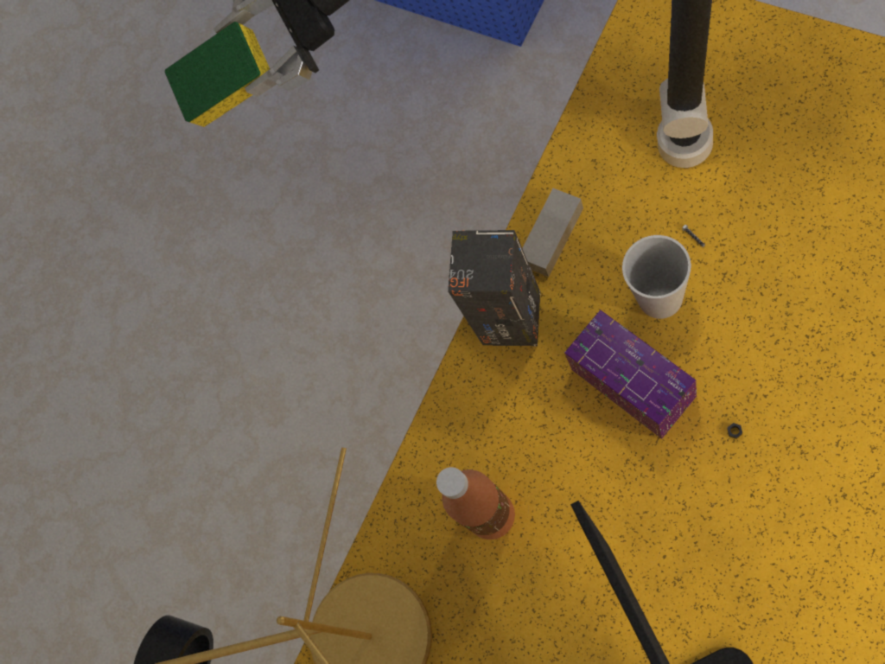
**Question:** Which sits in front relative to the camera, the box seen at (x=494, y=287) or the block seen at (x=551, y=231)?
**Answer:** box

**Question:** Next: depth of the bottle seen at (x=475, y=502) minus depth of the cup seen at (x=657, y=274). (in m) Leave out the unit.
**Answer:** -0.19

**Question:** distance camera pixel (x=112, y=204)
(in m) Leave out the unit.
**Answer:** 2.51

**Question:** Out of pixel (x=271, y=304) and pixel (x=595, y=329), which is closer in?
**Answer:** pixel (x=595, y=329)

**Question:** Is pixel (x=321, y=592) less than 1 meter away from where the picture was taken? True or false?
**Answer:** False

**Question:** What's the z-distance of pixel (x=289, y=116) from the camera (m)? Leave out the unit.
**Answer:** 2.48

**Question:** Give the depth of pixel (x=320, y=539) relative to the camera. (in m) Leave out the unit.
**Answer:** 2.19

